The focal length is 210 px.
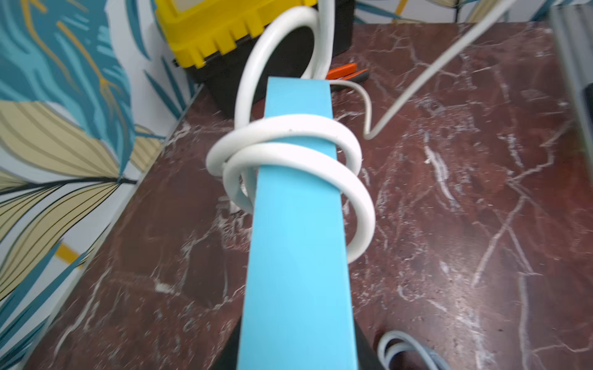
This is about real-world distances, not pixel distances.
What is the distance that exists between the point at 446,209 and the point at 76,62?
60.5 cm

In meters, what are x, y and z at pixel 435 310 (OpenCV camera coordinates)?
(0.167, 0.142, 0.249)

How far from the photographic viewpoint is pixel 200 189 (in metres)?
0.383

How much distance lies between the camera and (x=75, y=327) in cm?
31.5

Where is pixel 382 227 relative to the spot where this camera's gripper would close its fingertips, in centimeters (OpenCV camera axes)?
(12.6, 0.8, 20.5)

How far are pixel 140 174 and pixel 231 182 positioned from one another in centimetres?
47.7

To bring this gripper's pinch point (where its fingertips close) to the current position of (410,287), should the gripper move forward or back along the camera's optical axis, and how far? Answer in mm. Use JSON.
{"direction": "forward", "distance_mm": 168}

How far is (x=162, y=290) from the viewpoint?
31.5 centimetres

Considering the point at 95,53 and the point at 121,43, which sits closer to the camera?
the point at 95,53

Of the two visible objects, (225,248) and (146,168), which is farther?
(146,168)

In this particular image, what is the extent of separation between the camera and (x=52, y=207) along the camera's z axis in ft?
1.086

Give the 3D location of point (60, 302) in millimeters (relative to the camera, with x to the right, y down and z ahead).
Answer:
(-385, 180, 338)

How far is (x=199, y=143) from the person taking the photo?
434 millimetres

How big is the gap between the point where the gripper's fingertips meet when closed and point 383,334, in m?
0.219

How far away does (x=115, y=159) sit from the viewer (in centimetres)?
40.2

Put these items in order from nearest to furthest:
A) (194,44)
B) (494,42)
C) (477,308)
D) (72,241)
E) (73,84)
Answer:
(477,308) → (194,44) → (73,84) → (72,241) → (494,42)

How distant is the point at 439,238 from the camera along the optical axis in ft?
0.923

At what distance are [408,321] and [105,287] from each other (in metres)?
0.449

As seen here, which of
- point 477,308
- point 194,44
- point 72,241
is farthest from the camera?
point 72,241

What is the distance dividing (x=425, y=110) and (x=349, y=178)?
38.9cm

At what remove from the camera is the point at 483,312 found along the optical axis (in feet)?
0.788

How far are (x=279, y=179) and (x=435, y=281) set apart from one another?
0.286 meters

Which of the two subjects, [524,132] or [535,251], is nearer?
[535,251]

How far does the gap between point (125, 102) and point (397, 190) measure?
51.9cm

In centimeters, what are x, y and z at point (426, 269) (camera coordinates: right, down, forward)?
(16.8, 10.4, 26.8)

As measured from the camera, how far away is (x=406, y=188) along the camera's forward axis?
1.045ft

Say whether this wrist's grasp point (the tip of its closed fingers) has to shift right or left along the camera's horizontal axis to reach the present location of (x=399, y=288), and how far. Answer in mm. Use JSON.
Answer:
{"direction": "right", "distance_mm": 132}
